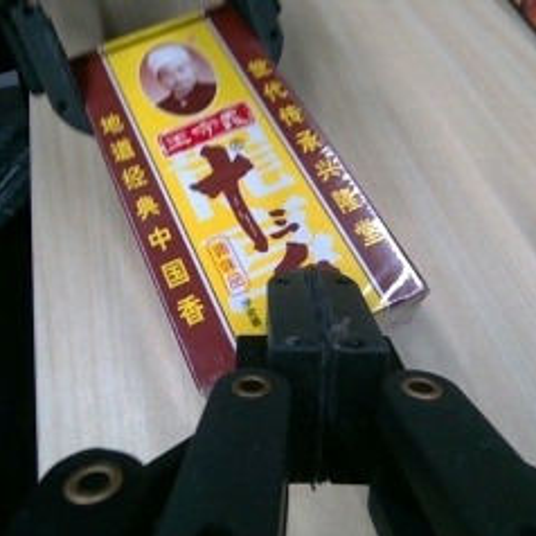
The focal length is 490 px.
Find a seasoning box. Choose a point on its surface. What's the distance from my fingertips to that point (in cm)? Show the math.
Where the fingertips would meet: at (297, 298), depth: about 11.2 cm
Seasoning box: at (246, 206), depth: about 12.9 cm
Ahead = object depth - fingertip depth = 12.9 - 11.2 = 1.7 cm
Right of the fingertips: about -1.2 cm
Down from the fingertips: about -2.3 cm
Distance = sqrt(ahead^2 + right^2 + down^2) = sqrt(1.7^2 + (-1.2)^2 + (-2.3)^2) = 3.1 cm
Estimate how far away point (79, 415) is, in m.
0.147
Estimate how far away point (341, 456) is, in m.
0.070
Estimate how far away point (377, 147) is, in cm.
19.0
